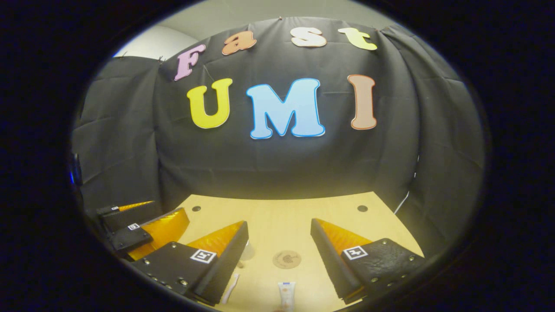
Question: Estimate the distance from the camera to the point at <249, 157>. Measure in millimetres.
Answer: Approximately 719 millimeters.

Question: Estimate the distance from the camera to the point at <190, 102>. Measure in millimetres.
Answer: Approximately 670 millimeters.

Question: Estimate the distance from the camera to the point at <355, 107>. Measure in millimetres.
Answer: Approximately 558 millimeters.

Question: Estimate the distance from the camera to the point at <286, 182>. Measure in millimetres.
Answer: Approximately 718 millimeters.

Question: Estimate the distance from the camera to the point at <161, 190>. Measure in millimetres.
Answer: Approximately 705 millimeters.

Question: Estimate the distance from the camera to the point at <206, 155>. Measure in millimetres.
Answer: Approximately 752 millimeters.

